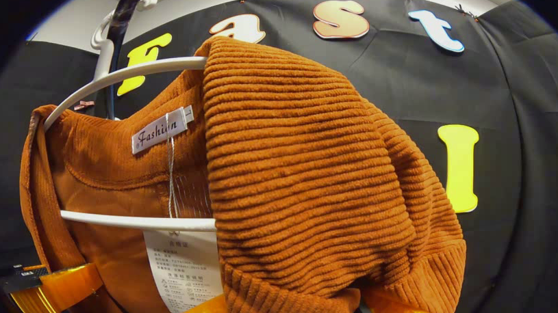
- what depth is point (361,33) at
A rough figure will do.
- The depth is 0.59 m.
- Let me know the depth of point (129,104). A rough figure will do.
- Somewhere near 0.70 m.
- distance from camera to point (386,93)? A rough figure will do.
- Its depth is about 0.54 m.
- How far from the camera would you say point (216,30) is? A rough figure will do.
- Roughly 0.70 m.
- Compute the depth of point (413,137) in camera coordinates. A rough figure will do.
- Maybe 0.50 m.
- How far away from the viewer does point (414,104) sit? A rough figure will do.
- I'd estimate 0.52 m.
